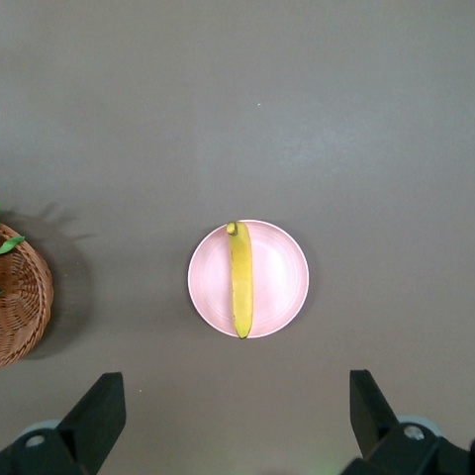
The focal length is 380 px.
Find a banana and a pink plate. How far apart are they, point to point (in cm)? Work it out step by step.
Banana: pixel (240, 282), depth ~ 60.6 cm
Pink plate: pixel (280, 282), depth ~ 64.4 cm
Gap across the image ~ 6.4 cm
Depth gap = 64.4 - 60.6 = 3.8 cm
Distance = sqrt(gap across the image**2 + depth gap**2) = sqrt(6.4**2 + 3.8**2) = 7.4 cm
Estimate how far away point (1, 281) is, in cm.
62.2
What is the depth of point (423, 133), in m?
0.625
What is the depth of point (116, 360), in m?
0.661
